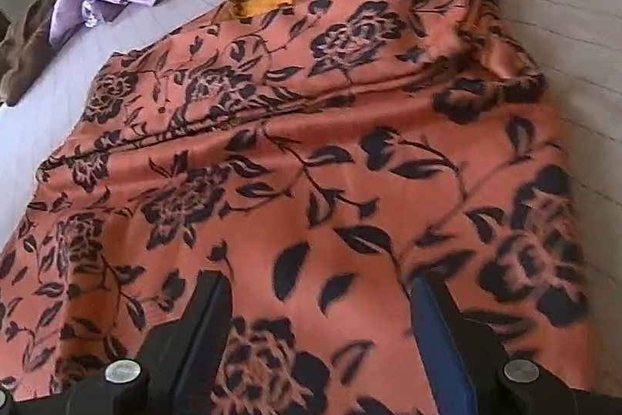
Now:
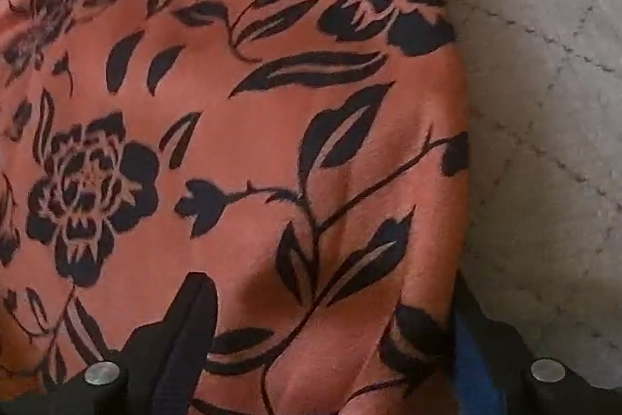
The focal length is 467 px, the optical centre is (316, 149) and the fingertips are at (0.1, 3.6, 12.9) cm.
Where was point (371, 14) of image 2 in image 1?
[523, 279]
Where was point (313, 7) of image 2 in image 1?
[472, 259]
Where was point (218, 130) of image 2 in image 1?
[388, 360]
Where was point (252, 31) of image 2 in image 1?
[418, 272]
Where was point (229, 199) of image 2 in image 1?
out of view
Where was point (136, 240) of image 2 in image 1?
out of view
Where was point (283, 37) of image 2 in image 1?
[446, 285]
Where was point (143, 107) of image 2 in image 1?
[313, 322]
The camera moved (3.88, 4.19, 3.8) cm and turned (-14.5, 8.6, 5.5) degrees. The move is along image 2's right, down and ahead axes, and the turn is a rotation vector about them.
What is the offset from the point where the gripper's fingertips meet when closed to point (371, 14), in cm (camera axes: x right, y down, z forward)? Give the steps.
In image 1: (523, 279)
Lens distortion: too large to triangulate
Depth by eye ≈ 14.0 cm
Right of the camera ≈ 1.7 cm
Down from the camera ≈ -4.2 cm
Offset = (right, down, depth) - fingertips = (1.7, -4.2, 14.0) - (0.1, 3.6, 12.9) = (1.6, -7.8, 1.1) cm
Between the fingers? no
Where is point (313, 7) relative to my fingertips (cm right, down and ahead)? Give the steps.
In image 1: (472, 259)
Lens distortion: too large to triangulate
Depth by eye ≈ 15.5 cm
Right of the camera ≈ -0.1 cm
Down from the camera ≈ -4.9 cm
Offset = (right, down, depth) - fingertips = (-0.1, -4.9, 15.5) - (0.1, 3.6, 12.9) = (-0.2, -8.5, 2.6) cm
Between the fingers? no
